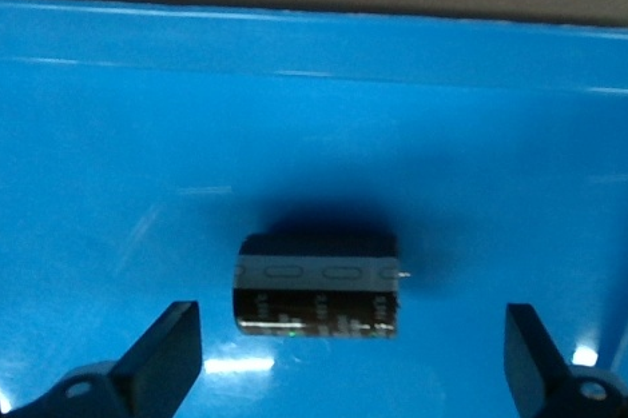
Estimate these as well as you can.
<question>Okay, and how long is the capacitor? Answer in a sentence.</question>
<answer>My estimate is 4.6 cm.</answer>
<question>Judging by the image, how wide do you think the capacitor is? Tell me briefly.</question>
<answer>The capacitor: about 3.1 cm.</answer>
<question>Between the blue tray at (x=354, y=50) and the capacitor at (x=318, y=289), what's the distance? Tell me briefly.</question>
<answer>roughly 7.2 cm</answer>
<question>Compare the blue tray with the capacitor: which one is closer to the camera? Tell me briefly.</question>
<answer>the blue tray</answer>
